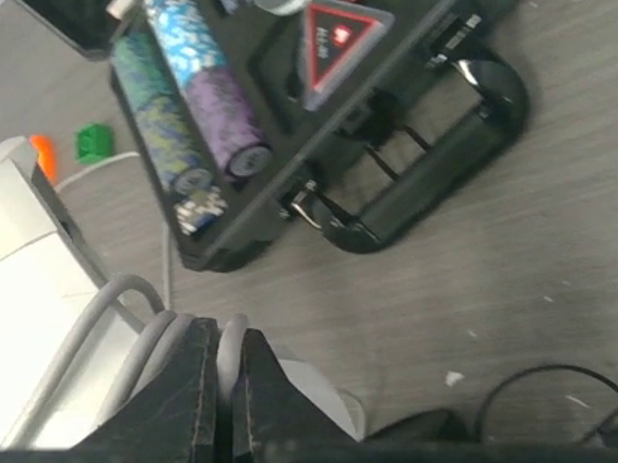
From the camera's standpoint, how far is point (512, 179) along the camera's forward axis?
0.354 meters

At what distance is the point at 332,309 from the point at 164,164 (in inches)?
5.96

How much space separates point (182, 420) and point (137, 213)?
0.507m

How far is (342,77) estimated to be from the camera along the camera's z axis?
1.217 feet

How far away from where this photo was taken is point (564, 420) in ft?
1.064

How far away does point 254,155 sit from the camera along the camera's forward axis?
406 millimetres

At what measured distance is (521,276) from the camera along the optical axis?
34.6cm

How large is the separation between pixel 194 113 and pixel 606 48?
0.782 feet

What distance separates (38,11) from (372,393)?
0.396m

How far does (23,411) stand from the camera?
13.6 centimetres

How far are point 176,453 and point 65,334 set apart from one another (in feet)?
0.247

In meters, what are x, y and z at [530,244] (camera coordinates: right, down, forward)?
(0.112, 0.007, 0.344)

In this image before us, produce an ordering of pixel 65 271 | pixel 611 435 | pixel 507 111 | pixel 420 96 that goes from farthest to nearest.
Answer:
pixel 420 96 → pixel 507 111 → pixel 611 435 → pixel 65 271

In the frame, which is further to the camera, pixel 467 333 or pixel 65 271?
pixel 467 333

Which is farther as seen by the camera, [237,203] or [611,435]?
[237,203]

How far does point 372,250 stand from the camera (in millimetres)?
391

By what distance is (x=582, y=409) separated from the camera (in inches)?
12.60

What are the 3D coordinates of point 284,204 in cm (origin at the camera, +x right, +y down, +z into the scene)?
(-1.6, -1.6, 39.2)

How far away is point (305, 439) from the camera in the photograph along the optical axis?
0.269ft

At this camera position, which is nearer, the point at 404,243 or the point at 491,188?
the point at 491,188

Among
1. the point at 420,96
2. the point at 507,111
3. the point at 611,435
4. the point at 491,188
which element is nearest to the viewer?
the point at 611,435

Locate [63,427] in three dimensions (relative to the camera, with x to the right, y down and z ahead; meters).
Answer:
(-0.054, 0.043, 0.137)

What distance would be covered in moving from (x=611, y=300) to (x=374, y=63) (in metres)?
0.165
